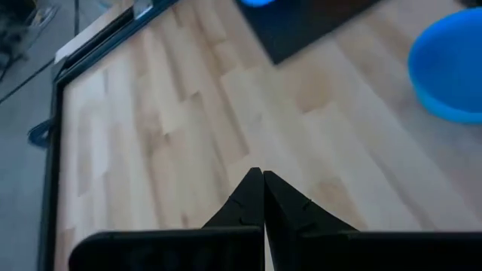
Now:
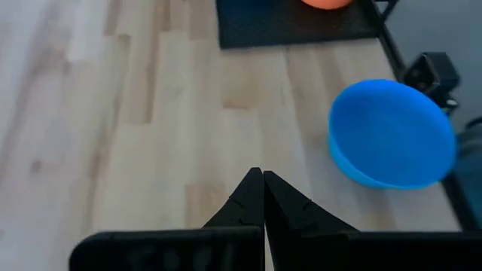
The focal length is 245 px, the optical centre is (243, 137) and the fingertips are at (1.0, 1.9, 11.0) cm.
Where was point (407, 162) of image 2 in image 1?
out of view
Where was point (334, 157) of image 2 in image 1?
[433, 110]
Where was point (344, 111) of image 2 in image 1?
[422, 63]
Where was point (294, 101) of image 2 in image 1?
[363, 78]
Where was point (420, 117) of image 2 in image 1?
out of view
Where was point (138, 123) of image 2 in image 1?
[240, 157]
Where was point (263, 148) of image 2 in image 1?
[356, 133]
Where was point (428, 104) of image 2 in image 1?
out of view
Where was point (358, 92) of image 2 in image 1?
[430, 38]
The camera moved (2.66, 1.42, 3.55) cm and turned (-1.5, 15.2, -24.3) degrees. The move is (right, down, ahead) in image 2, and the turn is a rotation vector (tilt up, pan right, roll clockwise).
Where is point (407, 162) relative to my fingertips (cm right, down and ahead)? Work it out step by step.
Same point in image 1: out of view, so can't triangulate
Depth by eye ≈ 26.7 cm
Right of the camera ≈ 18.1 cm
Down from the camera ≈ 2.8 cm
Offset = (right, down, depth) − fingertips = (18.1, 2.8, 26.7) − (1.0, 1.9, 11.0) = (17.1, 0.9, 15.7) cm
Would the fingertips close on that exact spot? no
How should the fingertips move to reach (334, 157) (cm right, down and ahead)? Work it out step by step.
Same point in image 1: (433, 110)
Lens distortion: small
With the camera's turn undone = (433, 110) rotated by (1.5, -15.2, 24.3) degrees = (343, 165)
Parallax in x = 343 − 334 = 9 px, too small to triangulate
Depth by eye ≈ 26.4 cm
Right of the camera = (x − centre x) × depth ÷ focal length = (334 − 243) × 26.4 ÷ 245 = 9.8 cm
Down from the camera = (y − centre y) × depth ÷ focal length = (157 − 137) × 26.4 ÷ 245 = 2.2 cm
Offset = (right, down, depth) − fingertips = (9.8, 2.2, 26.4) − (1.0, 1.9, 11.0) = (8.8, 0.3, 15.4) cm
Would the fingertips close on that exact spot? no
